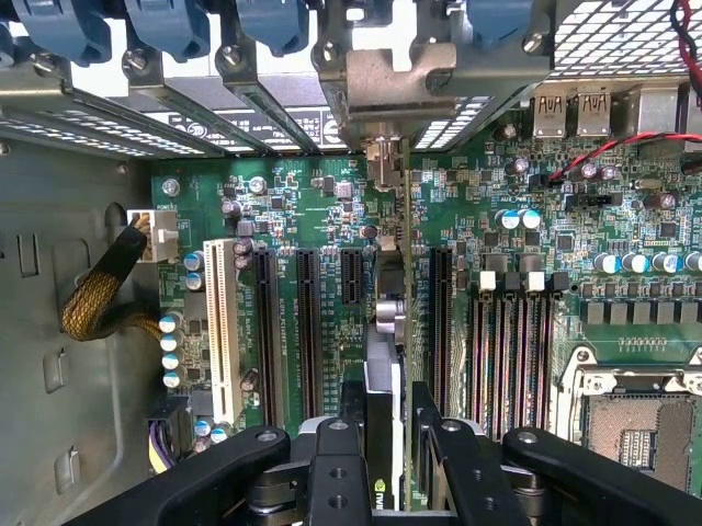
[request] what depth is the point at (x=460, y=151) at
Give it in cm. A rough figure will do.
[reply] 19 centimetres
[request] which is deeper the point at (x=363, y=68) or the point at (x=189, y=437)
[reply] the point at (x=189, y=437)
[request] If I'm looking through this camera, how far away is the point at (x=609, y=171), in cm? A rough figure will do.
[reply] 18 centimetres
